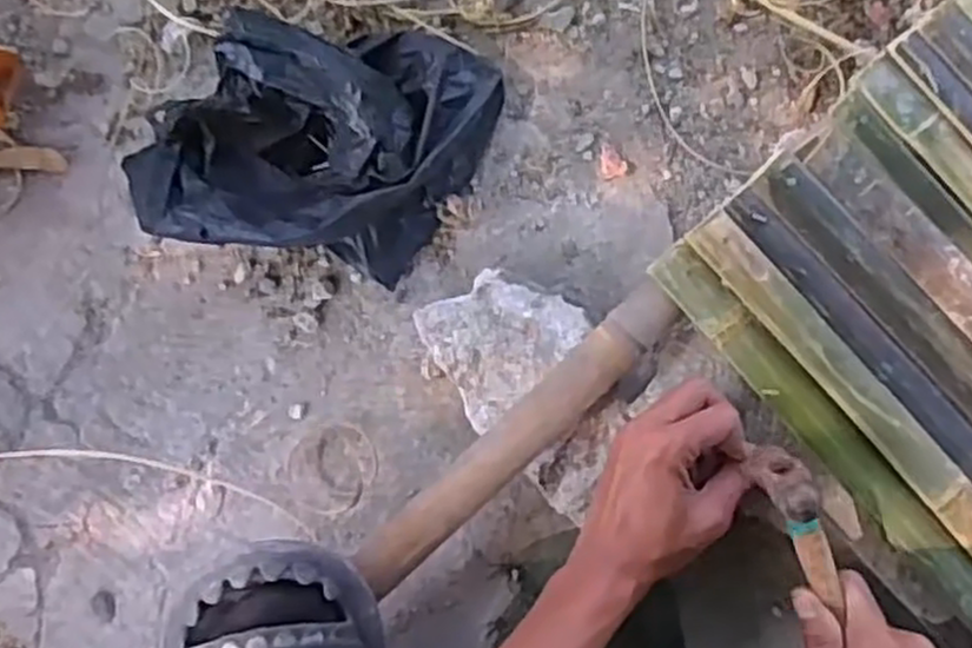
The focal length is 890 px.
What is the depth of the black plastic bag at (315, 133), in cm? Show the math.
Edge pixels: (163, 116), (471, 183)
Real size ≈ 20.5 cm
Apparent size = sqrt((471 - 163)^2 + (183 - 116)^2) = 315 px
Depth = focal length * real size / apparent size = 890 * 20.5 / 315 = 57.9 cm
